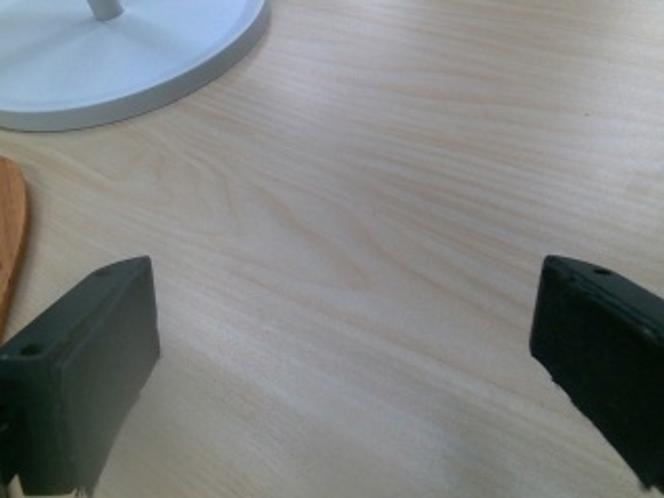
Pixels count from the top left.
depth of the spot at pixel (322,455)
I need it in cm. Answer: About 13.0 cm.
What's the range from the camera to the spot at pixel (270,86)? I need it in cm. Answer: About 23.8 cm.
What's the z-distance of the spot at pixel (299,364) from the camera? I need it in cm. Answer: About 14.6 cm.
Is it more than 25 cm from the camera to the spot at pixel (389,432)? (yes/no) Answer: No.
How far is the spot at pixel (173,177) from where the picture was taken? I need it in cm. Answer: About 20.2 cm.
Let me know the depth of the spot at pixel (550,418). I need it in cm. Answer: About 13.3 cm.
